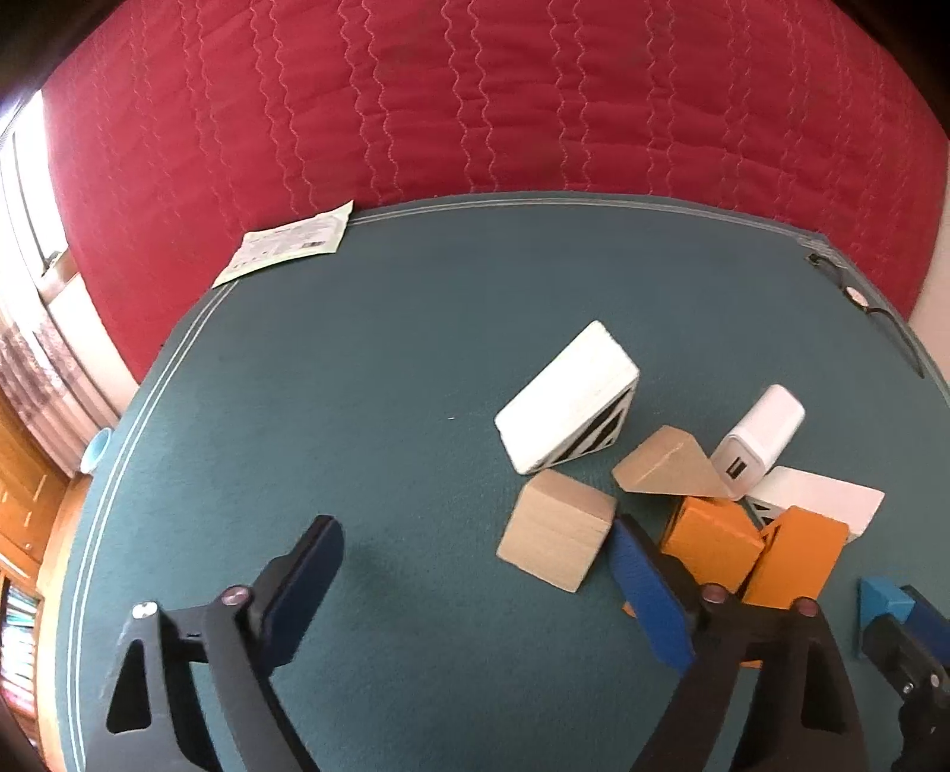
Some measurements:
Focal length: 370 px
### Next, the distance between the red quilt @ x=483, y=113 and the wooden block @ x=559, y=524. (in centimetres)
Approximately 36.7 centimetres.

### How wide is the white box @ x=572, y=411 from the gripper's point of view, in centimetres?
Approximately 3.8 centimetres.

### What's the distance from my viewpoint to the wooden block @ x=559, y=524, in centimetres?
Approximately 10.5 centimetres.

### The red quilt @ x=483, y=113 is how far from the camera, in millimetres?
Approximately 268 millimetres.

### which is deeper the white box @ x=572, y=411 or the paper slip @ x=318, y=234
The paper slip.

